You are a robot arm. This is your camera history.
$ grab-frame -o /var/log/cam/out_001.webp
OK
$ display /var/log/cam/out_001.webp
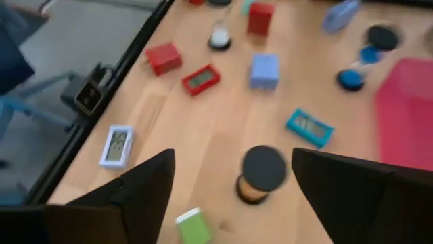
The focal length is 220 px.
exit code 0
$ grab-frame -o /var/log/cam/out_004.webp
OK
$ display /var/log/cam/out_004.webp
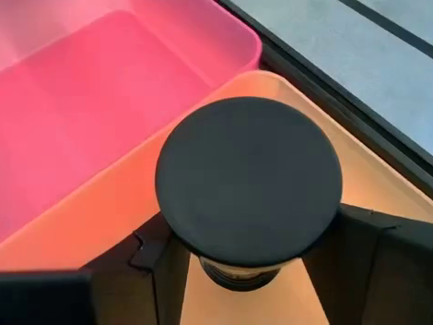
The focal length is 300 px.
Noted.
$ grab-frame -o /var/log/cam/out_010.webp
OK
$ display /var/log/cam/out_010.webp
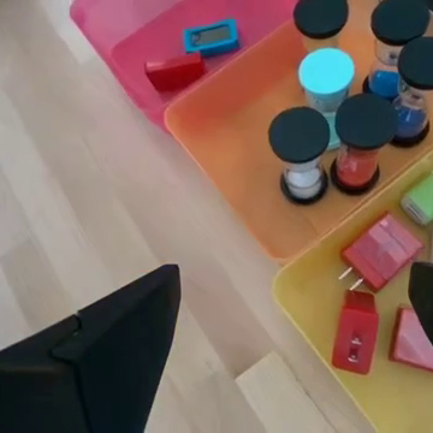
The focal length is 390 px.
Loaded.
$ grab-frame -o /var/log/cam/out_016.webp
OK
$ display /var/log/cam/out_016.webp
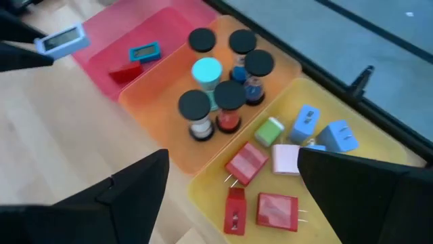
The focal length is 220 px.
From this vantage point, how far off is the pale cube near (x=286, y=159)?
Approx. 338 millimeters

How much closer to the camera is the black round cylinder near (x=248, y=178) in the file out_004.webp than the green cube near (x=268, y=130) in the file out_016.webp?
278 millimeters

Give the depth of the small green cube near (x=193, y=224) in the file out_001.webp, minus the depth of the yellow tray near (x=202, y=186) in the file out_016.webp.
-101 millimeters

